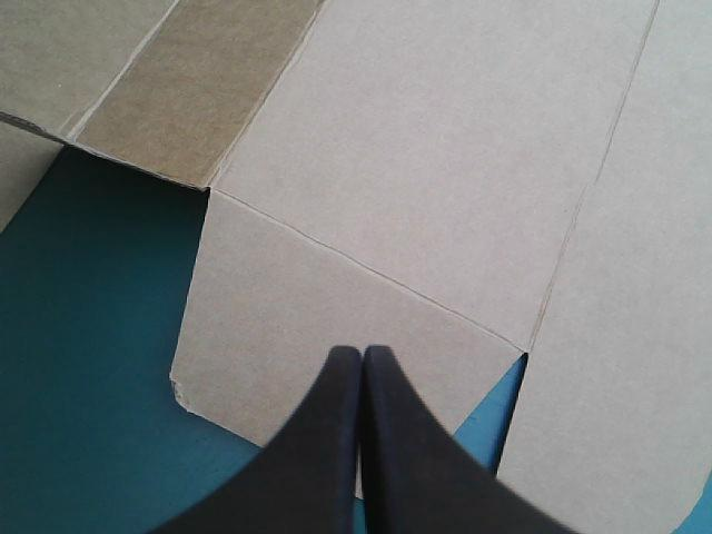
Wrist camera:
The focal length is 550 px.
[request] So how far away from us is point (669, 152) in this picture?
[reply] 0.337 meters.
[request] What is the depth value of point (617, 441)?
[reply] 0.282 meters.
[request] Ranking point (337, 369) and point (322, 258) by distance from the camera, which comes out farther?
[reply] Point (322, 258).
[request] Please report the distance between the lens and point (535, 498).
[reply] 0.270 meters.
